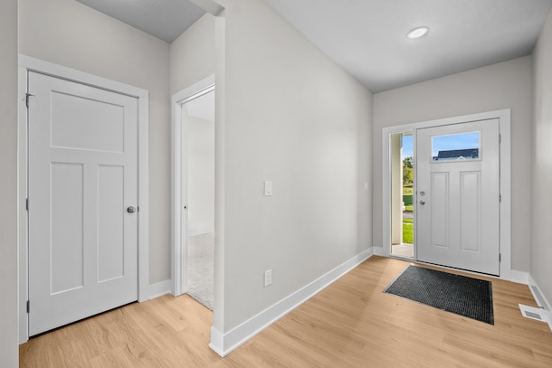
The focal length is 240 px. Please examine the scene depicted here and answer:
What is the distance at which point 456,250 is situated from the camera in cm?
328

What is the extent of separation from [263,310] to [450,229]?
289 centimetres

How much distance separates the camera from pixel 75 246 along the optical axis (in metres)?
2.00

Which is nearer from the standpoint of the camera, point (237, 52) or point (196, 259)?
point (237, 52)

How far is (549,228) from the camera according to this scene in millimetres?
2058

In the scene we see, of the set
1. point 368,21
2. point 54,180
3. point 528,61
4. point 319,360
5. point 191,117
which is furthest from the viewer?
point 191,117

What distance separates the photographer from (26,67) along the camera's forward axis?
5.83 ft

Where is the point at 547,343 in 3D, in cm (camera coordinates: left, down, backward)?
(-196, 116, -174)

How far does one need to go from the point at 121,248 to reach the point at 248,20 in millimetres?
2307

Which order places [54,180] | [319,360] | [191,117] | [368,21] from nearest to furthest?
[319,360]
[54,180]
[368,21]
[191,117]

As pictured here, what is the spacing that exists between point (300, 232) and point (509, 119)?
290cm

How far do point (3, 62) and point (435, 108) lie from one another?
419 centimetres

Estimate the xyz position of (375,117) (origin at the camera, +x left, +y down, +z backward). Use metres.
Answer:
(-1.64, -1.11, -4.01)

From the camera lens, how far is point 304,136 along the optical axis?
2.45 m

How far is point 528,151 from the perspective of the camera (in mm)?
2813

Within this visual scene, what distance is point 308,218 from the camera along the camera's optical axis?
2.50 metres

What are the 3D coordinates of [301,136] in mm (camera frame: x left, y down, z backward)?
(-257, -480, -2414)

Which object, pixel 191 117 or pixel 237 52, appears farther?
pixel 191 117

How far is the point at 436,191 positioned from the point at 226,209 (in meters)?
3.16

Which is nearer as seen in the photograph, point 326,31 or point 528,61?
point 326,31

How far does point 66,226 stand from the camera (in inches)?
77.0

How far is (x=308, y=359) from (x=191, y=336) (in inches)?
35.2

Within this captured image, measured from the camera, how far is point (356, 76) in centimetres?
339
